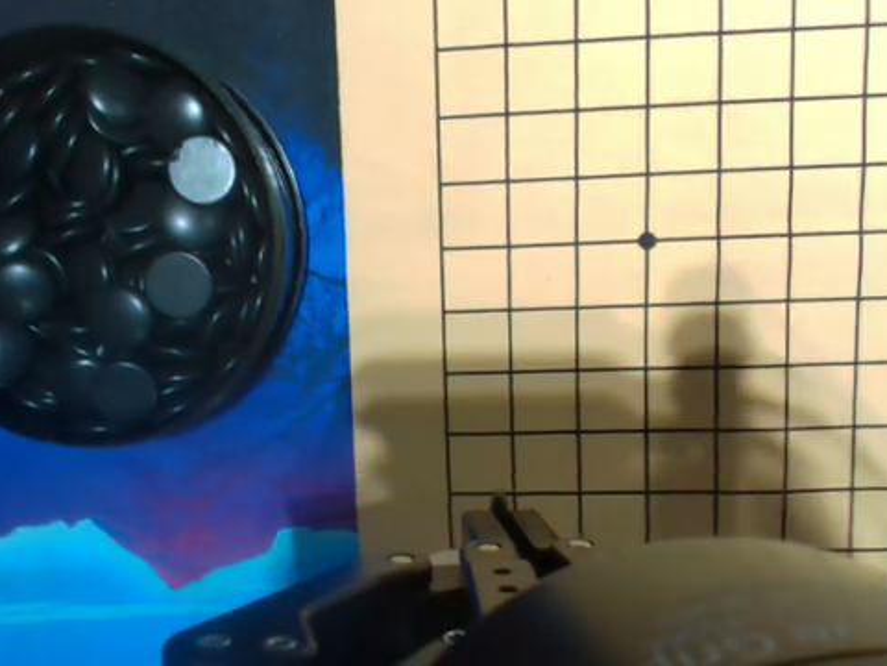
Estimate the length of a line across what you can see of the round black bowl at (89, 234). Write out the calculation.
True span: about 13.0 cm
Opposite edges: (13, 429), (164, 51)
Span in the image = sqrt((164 - 13)^2 + (429 - 51)^2) = 407 px
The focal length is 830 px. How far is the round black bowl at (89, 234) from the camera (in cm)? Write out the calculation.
Distance = focal length * true span / span in the image = 830 * 13.0 / 407 = 26.5 cm
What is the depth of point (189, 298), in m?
0.260
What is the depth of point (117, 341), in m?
0.267
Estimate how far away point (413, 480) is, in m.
0.311
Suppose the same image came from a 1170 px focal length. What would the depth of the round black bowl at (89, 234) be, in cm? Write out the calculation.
Distance = focal length * true span / span in the image = 1170 * 13.0 / 407 = 37.4 cm
